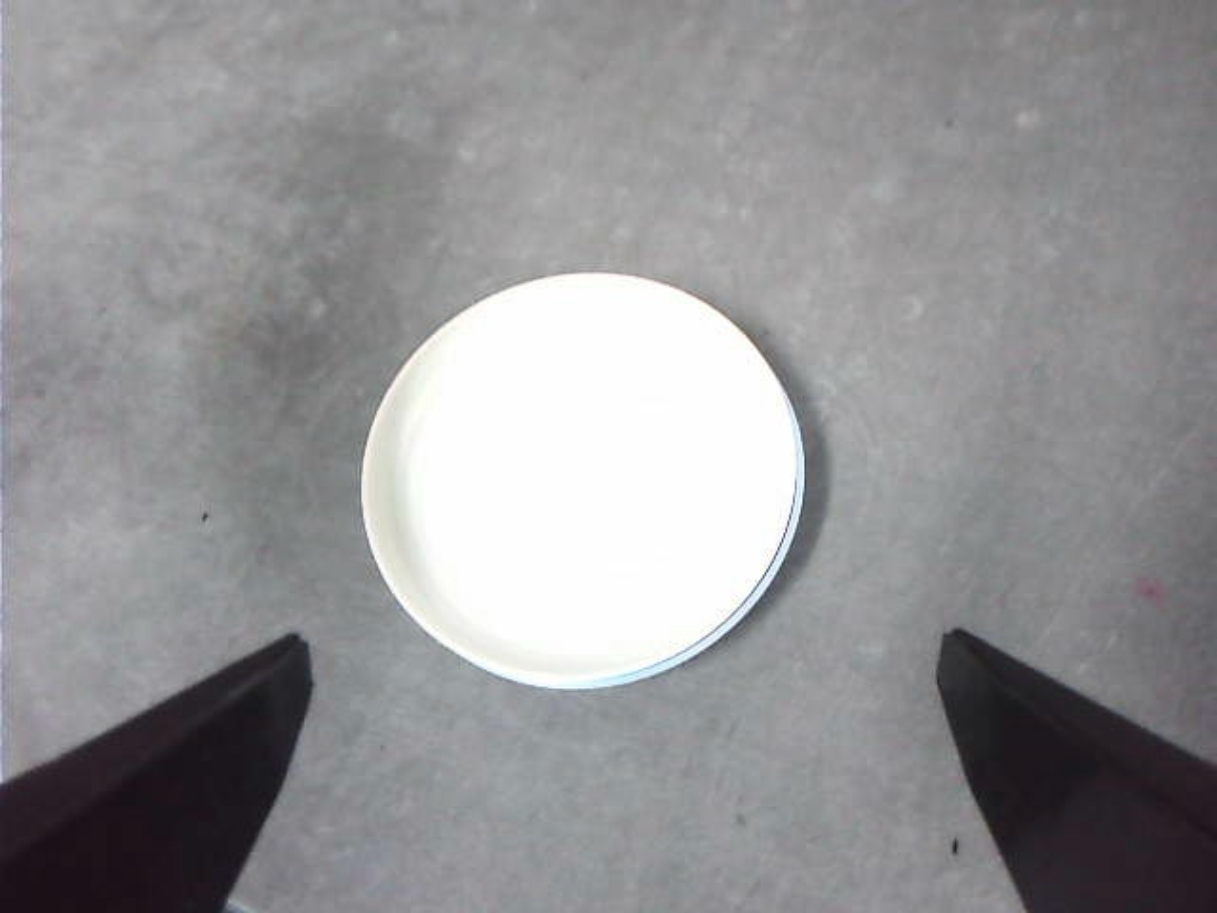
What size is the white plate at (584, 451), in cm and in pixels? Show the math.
Actual size ≈ 19.9 cm
Edge pixels: (431, 632), (734, 328)
Size in pixels = √((734 − 431)² + (632 − 328)²) = 429 px
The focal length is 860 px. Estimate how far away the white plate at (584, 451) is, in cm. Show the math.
Distance = focal length × actual size / size in pixels = 860 × 19.9 / 429 = 39.9 cm
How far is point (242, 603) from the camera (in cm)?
43.1
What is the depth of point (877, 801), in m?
0.340
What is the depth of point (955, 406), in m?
0.408
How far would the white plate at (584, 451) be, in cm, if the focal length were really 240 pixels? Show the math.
Distance = focal length × actual size / size in pixels = 240 × 19.9 / 429 = 11.1 cm
